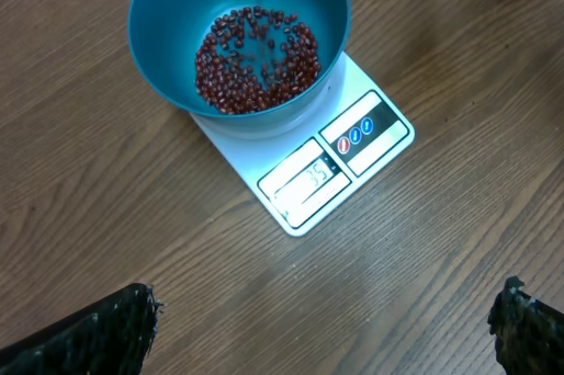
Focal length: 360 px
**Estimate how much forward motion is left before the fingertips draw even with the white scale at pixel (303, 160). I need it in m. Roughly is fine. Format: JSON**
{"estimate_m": 0.23}

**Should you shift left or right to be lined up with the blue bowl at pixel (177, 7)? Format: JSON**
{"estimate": "left"}

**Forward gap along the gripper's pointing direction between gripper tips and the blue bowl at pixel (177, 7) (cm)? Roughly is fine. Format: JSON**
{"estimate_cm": 27}

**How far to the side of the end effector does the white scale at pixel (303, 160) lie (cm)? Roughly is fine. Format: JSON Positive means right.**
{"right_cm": -2}

